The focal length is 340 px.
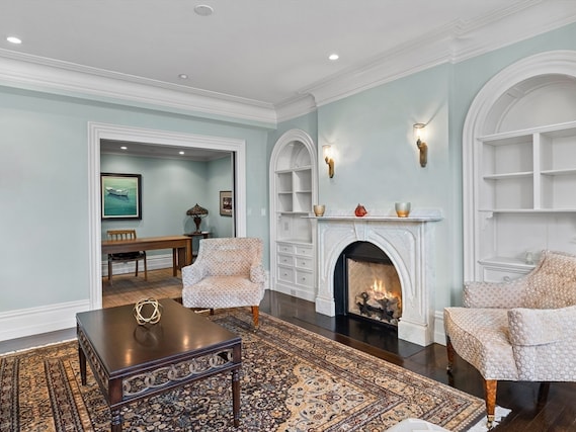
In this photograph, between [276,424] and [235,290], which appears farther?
[235,290]

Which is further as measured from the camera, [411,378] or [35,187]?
[35,187]

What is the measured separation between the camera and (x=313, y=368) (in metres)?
2.69

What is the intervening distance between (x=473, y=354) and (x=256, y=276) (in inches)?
88.9

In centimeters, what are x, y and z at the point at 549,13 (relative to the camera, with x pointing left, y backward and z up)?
(-195, -256, 151)

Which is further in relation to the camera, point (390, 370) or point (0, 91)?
point (0, 91)

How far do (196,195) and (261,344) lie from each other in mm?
5593

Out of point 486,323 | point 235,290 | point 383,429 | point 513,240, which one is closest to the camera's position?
point 383,429

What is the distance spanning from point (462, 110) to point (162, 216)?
6378 millimetres

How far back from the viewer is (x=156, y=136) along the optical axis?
14.8 ft

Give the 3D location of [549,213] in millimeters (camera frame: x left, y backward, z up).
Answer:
(-2158, -2826, 17)

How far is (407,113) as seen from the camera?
11.3 ft

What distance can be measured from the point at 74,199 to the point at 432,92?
13.1ft

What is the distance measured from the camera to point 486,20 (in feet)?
9.10

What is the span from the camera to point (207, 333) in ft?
7.11

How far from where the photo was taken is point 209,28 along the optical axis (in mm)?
2895

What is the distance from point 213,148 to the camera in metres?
5.03

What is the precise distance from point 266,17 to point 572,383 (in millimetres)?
3543

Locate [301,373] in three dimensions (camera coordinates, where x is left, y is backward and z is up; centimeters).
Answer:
(-10, -261, -120)

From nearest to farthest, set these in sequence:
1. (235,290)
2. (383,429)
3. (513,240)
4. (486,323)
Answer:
(383,429)
(486,323)
(513,240)
(235,290)

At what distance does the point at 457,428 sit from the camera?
6.38ft

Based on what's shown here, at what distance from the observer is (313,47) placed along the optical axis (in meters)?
3.26

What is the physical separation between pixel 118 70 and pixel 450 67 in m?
3.38
